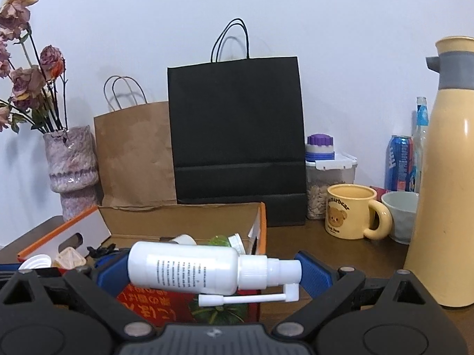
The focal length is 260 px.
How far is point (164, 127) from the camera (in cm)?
54.0
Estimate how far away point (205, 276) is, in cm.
12.1
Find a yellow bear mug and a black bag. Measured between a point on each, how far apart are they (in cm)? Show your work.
Yellow bear mug: pixel (352, 205), depth ≈ 39.1 cm
Black bag: pixel (236, 114), depth ≈ 46.3 cm
Difference across the image ≈ 25.4 cm
Depth difference = 46.3 - 39.1 = 7.2 cm
Straight-line distance = sqrt(difference across the image^2 + depth difference^2) = sqrt(25.4^2 + 7.2^2) = 26.4 cm
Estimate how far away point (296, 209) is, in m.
0.489
